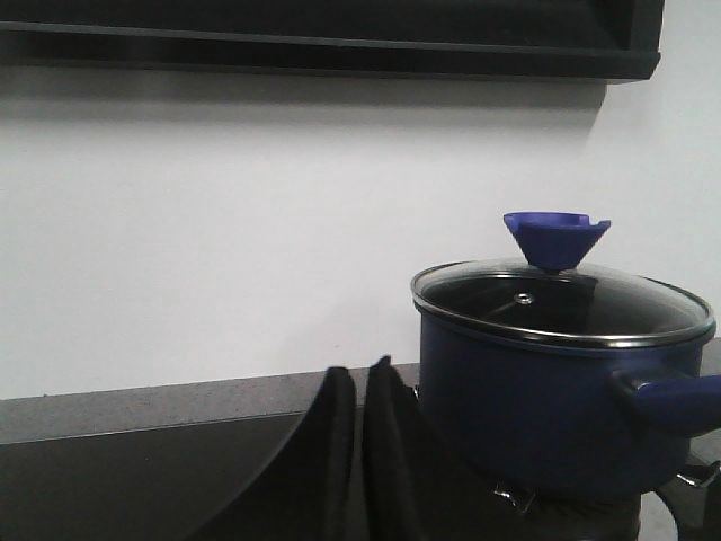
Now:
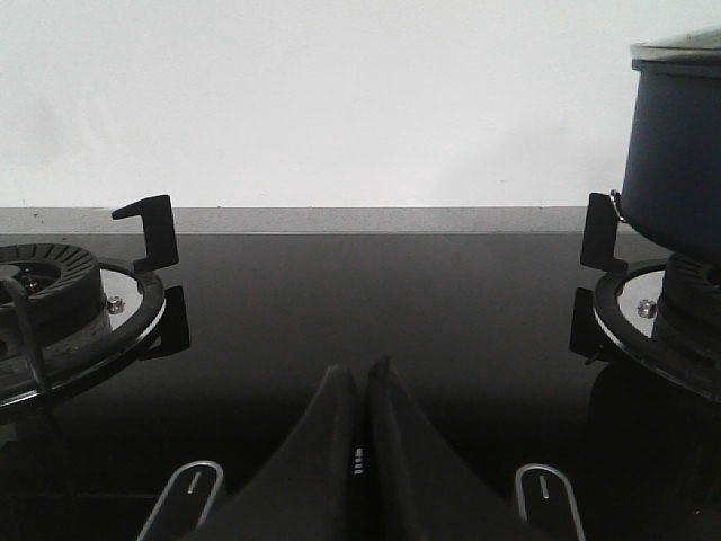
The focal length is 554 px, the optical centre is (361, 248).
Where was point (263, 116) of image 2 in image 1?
[95, 303]
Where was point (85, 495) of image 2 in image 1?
out of view
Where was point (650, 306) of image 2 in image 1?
hidden
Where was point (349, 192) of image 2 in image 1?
[189, 368]
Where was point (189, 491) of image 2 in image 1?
out of view
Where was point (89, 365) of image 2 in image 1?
out of view
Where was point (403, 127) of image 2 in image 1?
[241, 305]
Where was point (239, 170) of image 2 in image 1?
[68, 357]
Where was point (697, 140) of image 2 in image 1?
[459, 377]
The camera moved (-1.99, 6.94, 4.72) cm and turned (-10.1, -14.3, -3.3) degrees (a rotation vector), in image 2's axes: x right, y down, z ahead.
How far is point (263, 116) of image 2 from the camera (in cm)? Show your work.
Same point in image 1: (95, 303)
Lens distortion: small
With the camera's turn undone = (95, 303) rotated by (10.1, 14.3, 3.3) degrees = (250, 194)
Parallax in y = 194 − 116 = 78 px
Pixels from centre = 194 − 248 = -54 px
Depth = (focal length × move down − pixels from centre × move ahead) ÷ parallax = (554 × 6.94 − (-54) × 4.72) ÷ 78 = (3844.76 − (-254.88)) ÷ 78 = 4099.64 ÷ 78 = 52.6 cm
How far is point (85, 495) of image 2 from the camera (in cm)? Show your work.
Same point in image 1: out of view, so can't triangulate
Depth by eye ≈ 21.8 cm
